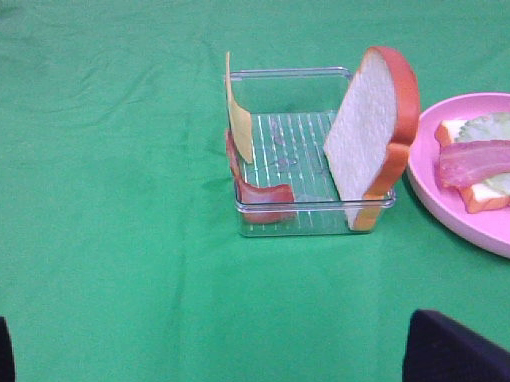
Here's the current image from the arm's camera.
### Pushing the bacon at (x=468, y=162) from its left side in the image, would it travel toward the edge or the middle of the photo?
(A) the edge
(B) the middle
(A)

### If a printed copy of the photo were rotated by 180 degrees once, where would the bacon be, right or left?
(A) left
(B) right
(A)

